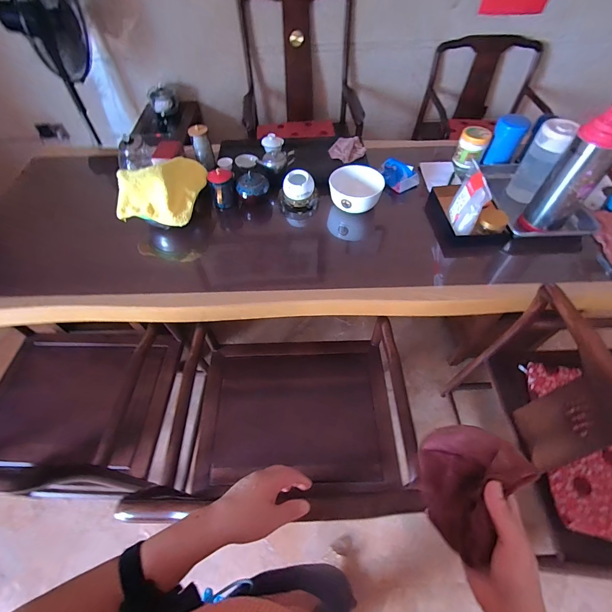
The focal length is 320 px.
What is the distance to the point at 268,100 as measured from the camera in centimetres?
206.5

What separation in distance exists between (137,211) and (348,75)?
5.450 ft

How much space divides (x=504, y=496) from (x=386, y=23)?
2.378 metres

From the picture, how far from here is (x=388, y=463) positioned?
94.9 cm

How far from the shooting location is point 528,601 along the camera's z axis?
0.314 metres

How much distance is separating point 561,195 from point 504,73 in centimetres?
158.9

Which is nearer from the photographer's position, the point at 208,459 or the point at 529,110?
the point at 208,459

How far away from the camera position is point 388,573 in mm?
1155

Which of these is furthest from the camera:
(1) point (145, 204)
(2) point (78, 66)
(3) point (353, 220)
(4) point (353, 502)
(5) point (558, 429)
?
(2) point (78, 66)

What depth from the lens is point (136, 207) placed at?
1.009 meters

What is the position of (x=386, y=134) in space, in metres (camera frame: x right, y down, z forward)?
(0.573, -1.220, 2.255)

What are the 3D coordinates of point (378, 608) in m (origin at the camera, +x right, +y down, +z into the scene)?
(0.253, 1.057, 1.107)

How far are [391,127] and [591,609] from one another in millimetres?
2613

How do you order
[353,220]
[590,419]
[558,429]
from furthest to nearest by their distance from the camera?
[353,220], [558,429], [590,419]

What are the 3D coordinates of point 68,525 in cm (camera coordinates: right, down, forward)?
(-95.6, 88.6, 127.8)

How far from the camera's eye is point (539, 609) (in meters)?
0.314

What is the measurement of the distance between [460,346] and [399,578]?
0.960 metres

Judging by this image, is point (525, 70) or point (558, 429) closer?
point (558, 429)

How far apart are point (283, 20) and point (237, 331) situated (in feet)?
5.632

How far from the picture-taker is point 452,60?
1.968 m

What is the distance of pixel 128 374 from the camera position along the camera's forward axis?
0.924 metres

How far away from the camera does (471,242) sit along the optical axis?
3.508 feet

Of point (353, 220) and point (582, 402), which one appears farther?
point (353, 220)
